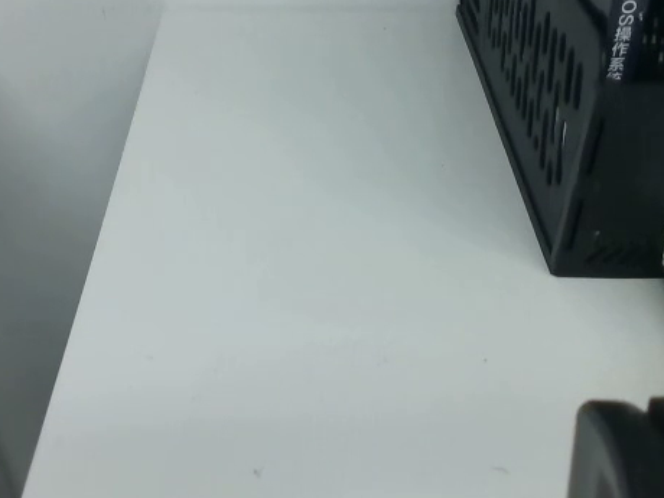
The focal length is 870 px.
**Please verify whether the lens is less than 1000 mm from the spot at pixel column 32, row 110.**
yep

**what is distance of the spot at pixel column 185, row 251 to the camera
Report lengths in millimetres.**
391 mm

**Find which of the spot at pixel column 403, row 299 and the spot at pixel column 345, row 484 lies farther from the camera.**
the spot at pixel column 403, row 299

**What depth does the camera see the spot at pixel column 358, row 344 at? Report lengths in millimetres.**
352 mm

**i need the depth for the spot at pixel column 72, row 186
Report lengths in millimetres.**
640 mm

